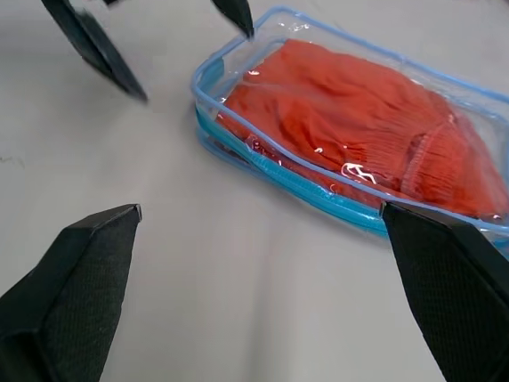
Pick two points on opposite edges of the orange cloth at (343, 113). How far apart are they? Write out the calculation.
Real size: about 21.1 cm
Edge pixels: (245, 74), (499, 175)
Apparent size = sqrt((499 - 245)^2 + (175 - 74)^2) = 273 px
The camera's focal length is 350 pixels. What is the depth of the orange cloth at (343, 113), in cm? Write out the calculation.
Distance = focal length * real size / apparent size = 350 * 21.1 / 273 = 27.1 cm
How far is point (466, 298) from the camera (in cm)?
6.5
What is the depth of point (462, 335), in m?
0.066
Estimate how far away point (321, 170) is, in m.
0.227
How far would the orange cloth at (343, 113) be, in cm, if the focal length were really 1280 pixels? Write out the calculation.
Distance = focal length * real size / apparent size = 1280 * 21.1 / 273 = 98.9 cm
